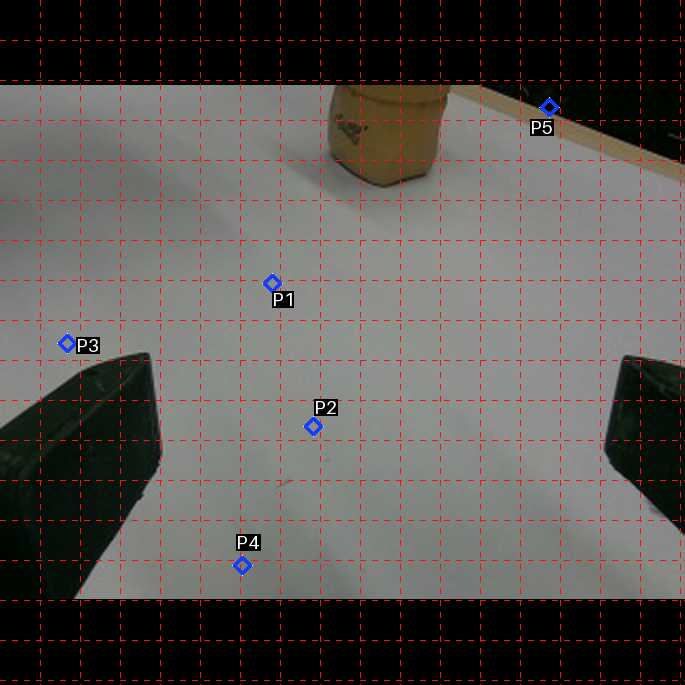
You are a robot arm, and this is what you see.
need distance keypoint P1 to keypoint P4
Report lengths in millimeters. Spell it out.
one hundred forty-five millimetres
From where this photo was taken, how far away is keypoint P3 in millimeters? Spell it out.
two hundred fifteen millimetres
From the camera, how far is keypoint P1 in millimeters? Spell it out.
two hundred fifty-two millimetres
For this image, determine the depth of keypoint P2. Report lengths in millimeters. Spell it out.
one hundred ninety millimetres
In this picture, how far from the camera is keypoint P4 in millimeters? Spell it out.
one hundred fifty-two millimetres
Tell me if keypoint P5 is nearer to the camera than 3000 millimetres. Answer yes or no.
yes
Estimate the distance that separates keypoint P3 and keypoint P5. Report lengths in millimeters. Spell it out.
one thousand nine hundred seventy millimetres
